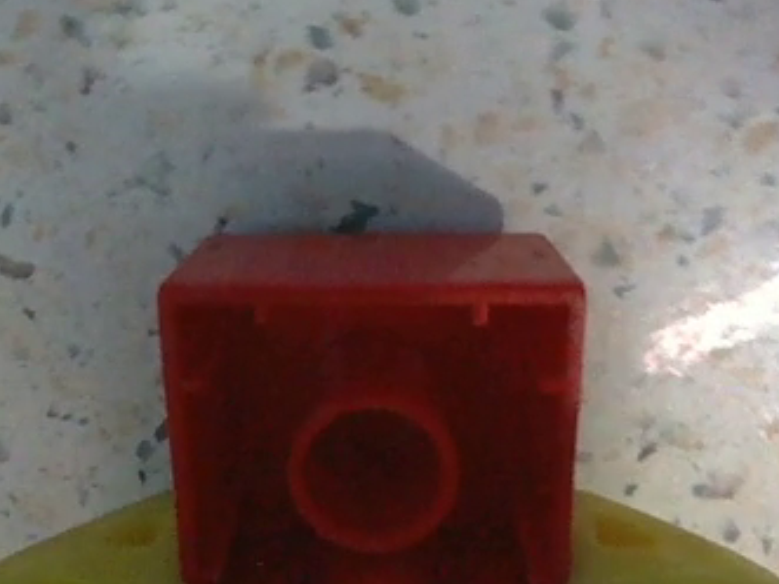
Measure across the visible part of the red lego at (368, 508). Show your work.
True span ≈ 3.2 cm
Edges: (177, 508), (570, 508)
Span in the image = 570 - 177 = 393 px
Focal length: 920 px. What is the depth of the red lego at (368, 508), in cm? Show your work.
Distance = focal length × true span / span in the image = 920 × 3.2 / 393 = 7.5 cm
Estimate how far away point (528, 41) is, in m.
0.085
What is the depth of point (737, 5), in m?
0.084
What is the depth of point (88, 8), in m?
0.085
